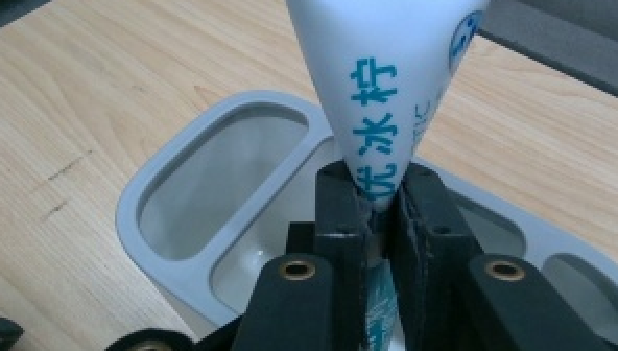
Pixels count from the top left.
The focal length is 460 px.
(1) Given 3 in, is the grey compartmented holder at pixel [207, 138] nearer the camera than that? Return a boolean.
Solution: false
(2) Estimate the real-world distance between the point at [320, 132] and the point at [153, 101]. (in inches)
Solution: 8 in
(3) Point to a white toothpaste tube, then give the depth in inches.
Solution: [393, 55], 3 in
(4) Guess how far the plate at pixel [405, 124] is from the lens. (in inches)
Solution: plate not found
